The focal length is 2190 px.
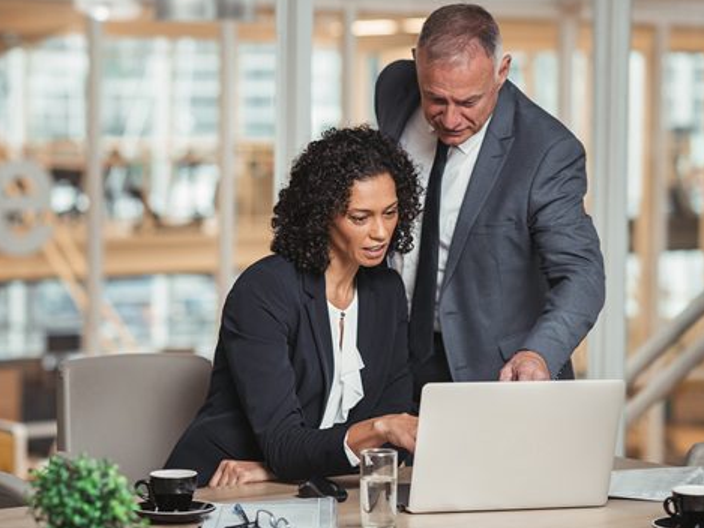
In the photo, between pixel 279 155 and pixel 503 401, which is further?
pixel 279 155

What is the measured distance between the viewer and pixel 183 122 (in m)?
9.00

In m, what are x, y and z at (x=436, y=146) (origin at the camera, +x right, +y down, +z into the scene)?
(0.19, -0.26, 4.87)

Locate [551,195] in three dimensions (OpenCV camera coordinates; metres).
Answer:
(0.43, -0.15, 4.70)

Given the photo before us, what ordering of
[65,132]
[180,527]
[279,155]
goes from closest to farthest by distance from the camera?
1. [180,527]
2. [279,155]
3. [65,132]

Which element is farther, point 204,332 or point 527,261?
point 204,332

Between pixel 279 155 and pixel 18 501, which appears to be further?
pixel 279 155

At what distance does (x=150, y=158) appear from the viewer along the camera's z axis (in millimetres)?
8931

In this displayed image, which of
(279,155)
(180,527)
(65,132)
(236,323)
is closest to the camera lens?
(180,527)

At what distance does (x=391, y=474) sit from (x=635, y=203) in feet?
20.1

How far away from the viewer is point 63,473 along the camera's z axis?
8.85 ft

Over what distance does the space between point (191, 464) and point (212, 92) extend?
4.85m

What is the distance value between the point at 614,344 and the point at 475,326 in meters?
2.51

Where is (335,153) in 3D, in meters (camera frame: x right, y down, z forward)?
(-0.03, -0.22, 4.31)

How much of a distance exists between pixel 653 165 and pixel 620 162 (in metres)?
2.52

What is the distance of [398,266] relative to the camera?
15.8ft

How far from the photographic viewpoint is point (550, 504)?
3.78 m

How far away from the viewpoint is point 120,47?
883 centimetres

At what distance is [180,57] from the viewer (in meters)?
8.97

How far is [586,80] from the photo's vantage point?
808 centimetres

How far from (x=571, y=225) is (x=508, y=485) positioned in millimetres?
1080

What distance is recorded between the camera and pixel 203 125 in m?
8.98

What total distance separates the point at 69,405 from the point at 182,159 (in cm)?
421
